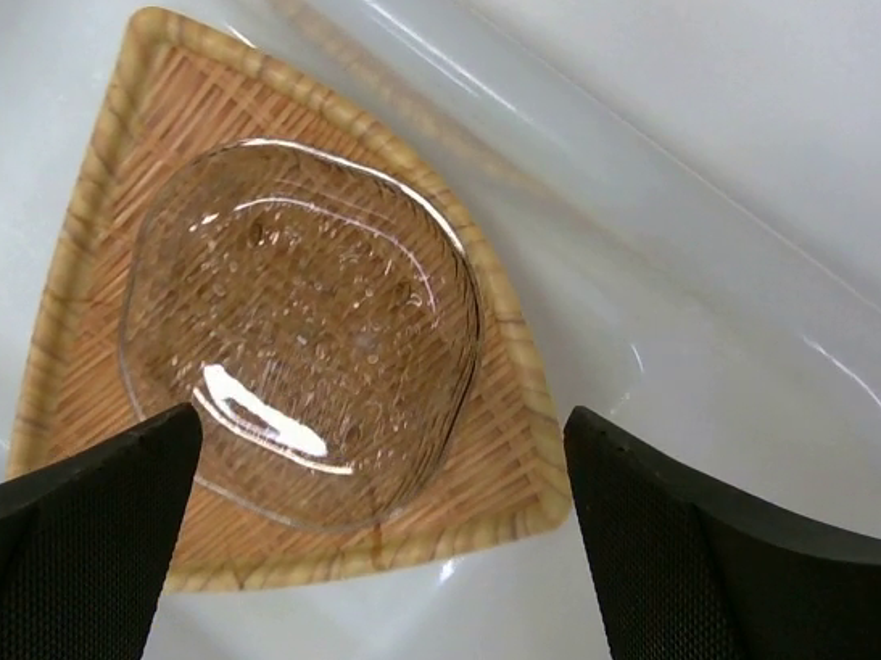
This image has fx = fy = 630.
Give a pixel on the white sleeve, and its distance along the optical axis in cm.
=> I'd need a view that shows the white sleeve, and this one doesn't.
Point to a small translucent oval dish, then give the depth in cm.
=> (298, 350), 26 cm
